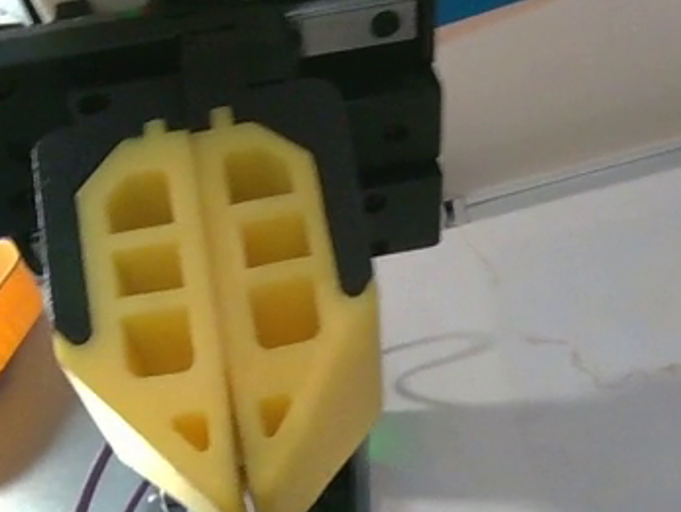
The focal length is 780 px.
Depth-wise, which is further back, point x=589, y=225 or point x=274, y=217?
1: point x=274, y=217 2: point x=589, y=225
2: point x=589, y=225
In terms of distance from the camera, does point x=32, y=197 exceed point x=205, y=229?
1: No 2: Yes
2: Yes
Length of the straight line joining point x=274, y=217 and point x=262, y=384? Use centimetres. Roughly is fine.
3cm
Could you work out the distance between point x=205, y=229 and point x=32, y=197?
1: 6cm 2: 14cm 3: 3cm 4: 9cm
1: 6cm
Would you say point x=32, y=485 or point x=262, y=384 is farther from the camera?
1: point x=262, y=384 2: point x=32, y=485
2: point x=32, y=485
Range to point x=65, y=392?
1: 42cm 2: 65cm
2: 65cm
